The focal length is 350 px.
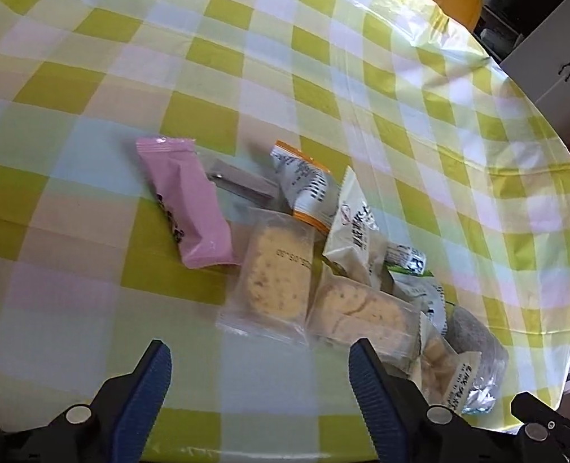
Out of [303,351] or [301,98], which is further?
[301,98]

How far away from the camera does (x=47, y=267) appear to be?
0.463 feet

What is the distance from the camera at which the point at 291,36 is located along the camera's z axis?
15.64 inches

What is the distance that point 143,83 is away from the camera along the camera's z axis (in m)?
0.24

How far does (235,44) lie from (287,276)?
27.8 centimetres

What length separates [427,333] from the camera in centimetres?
20.5

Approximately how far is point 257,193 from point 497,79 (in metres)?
0.61

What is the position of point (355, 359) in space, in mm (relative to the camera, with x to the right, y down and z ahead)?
(23, 41, 105)

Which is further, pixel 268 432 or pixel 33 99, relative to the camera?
pixel 33 99

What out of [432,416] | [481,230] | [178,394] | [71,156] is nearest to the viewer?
[432,416]

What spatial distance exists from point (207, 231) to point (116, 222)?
51mm

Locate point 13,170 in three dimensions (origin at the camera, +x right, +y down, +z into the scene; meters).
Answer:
(-0.154, -0.039, 0.153)

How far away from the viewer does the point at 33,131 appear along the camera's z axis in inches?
6.75

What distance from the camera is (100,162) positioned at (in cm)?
18.6

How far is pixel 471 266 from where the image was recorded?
347 mm

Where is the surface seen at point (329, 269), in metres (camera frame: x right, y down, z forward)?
(0.027, 0.022, 0.204)

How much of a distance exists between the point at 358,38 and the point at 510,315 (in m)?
0.44

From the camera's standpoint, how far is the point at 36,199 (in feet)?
0.51

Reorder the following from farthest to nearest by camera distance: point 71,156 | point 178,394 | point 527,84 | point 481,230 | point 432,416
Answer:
1. point 527,84
2. point 481,230
3. point 71,156
4. point 178,394
5. point 432,416

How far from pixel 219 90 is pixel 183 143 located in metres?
0.10

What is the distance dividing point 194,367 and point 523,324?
0.41 m

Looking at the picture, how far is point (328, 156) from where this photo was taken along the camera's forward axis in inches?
11.93

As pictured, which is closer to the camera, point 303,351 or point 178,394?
point 178,394
